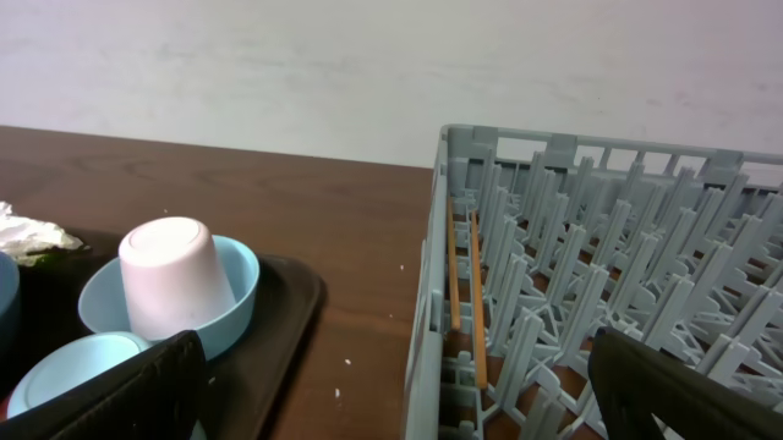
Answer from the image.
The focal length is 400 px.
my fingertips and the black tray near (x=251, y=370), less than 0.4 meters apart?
Yes.
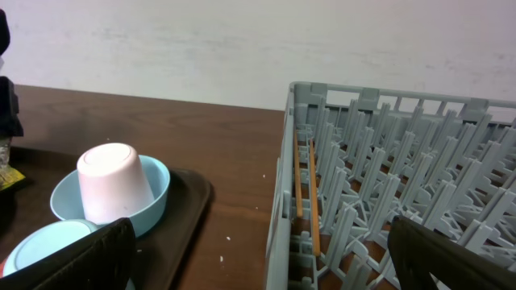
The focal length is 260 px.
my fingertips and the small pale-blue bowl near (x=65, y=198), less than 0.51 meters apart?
Yes.
